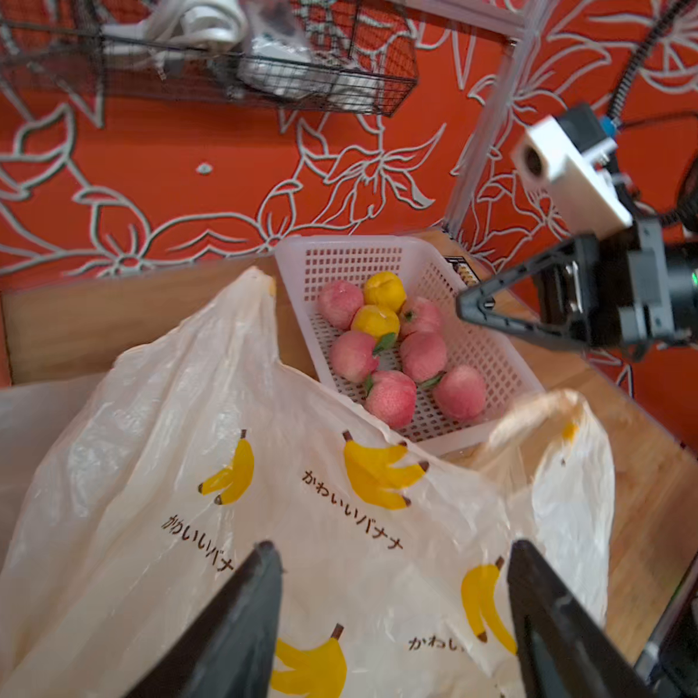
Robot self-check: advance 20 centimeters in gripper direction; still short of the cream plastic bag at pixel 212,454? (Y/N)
N.

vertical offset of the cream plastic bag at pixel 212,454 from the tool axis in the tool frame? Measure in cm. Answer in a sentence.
Move 6 centimeters down.

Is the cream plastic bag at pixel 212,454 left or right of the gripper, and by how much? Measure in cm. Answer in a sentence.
It comes to 10 centimeters to the left.

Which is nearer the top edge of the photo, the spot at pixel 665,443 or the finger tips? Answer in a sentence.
The spot at pixel 665,443 is nearer the top of the photo than the finger tips.

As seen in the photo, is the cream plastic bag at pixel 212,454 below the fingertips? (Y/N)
N.

